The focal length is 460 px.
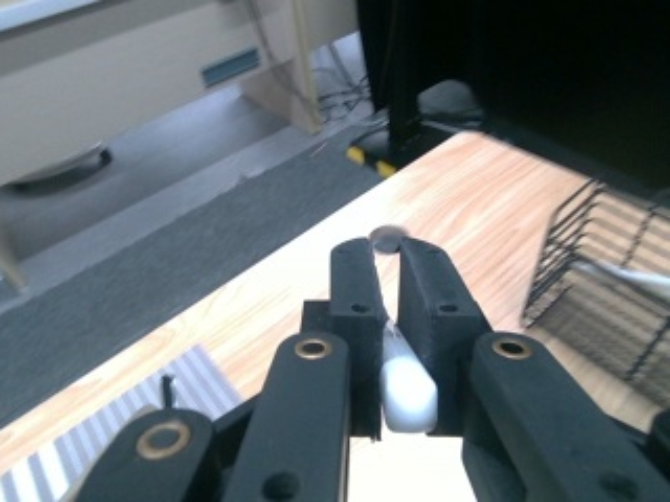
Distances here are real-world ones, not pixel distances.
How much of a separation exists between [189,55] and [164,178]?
531 mm

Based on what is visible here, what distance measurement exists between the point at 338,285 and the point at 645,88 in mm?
1388

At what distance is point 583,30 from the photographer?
1.186 meters

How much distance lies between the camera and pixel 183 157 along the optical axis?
183.8cm

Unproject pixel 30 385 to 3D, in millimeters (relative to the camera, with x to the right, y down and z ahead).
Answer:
(-776, 344, 1152)

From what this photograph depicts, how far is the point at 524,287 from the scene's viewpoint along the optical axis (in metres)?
0.469

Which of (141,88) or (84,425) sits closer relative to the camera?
(84,425)

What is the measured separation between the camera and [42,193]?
1772mm

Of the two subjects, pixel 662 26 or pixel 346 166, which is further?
pixel 346 166

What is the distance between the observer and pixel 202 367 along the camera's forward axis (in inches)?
17.54

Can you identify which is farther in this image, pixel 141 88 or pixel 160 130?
pixel 160 130

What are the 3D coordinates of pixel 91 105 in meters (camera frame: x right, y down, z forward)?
(-0.695, -0.414, 1.290)

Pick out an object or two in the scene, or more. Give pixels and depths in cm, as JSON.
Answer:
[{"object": "slim white utensil", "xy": [407, 390], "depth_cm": 7.7}]

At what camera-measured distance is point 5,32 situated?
1084 mm

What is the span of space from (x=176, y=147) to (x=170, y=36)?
2.101 ft

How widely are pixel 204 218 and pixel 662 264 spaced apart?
4.419ft

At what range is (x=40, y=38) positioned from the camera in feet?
3.713

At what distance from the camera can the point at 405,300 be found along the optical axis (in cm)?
9.6
